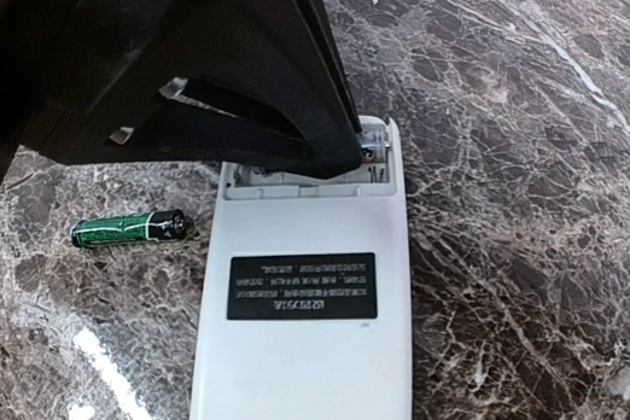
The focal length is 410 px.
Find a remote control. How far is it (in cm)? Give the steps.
Pixel: (298, 381)
Edges: (197, 338), (412, 338)
Size in pixels = 412 - 197 = 215 px
Actual size ≈ 5.2 cm
Depth = focal length * actual size / size in pixels = 410 * 5.2 / 215 = 9.9 cm
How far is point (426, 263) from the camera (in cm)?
11.7
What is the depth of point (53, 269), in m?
0.138
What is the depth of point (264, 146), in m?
0.103
